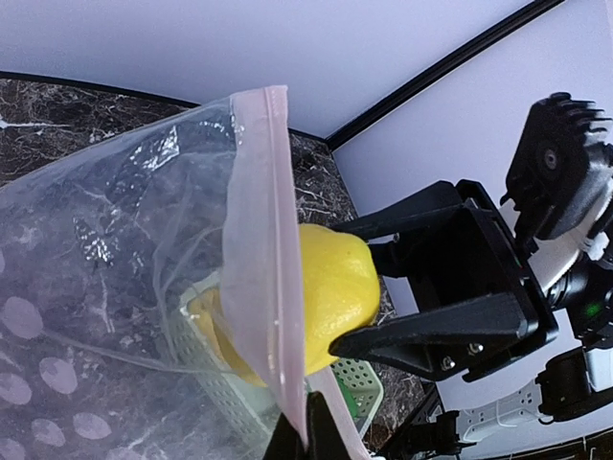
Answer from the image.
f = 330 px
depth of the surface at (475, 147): 69 cm.
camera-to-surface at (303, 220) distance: 64 cm.
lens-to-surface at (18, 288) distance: 25 cm.
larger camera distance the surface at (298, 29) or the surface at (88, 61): The surface at (298, 29).
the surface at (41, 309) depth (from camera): 26 cm.
